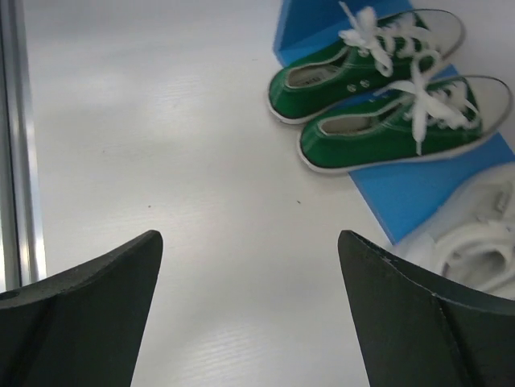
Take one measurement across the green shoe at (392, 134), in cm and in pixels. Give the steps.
True size ~ 21.7 cm
Edges: (331, 173), (486, 76)
Size in pixels = sqrt((486 - 331)**2 + (173 - 76)**2) = 183 px
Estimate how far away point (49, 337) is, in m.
0.07
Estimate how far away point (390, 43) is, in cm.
32.6
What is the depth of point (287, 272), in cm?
36.3
